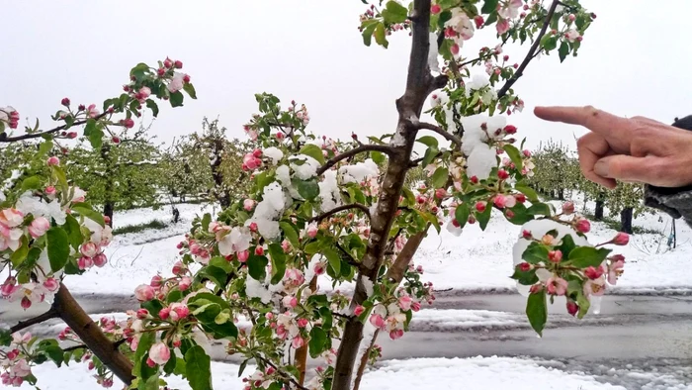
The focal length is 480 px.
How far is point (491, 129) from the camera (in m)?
0.459
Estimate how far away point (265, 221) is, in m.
0.456
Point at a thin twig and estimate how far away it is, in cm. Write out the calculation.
Pixel: (353, 153)
Opposite edges: (317, 169), (389, 146)
Apparent size = √((389 − 317)² + (169 − 146)²) = 76 px
Real size ≈ 8.5 cm
Depth = focal length × real size ÷ apparent size = 480 × 8.5 ÷ 76 = 53.7 cm
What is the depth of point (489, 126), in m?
0.460
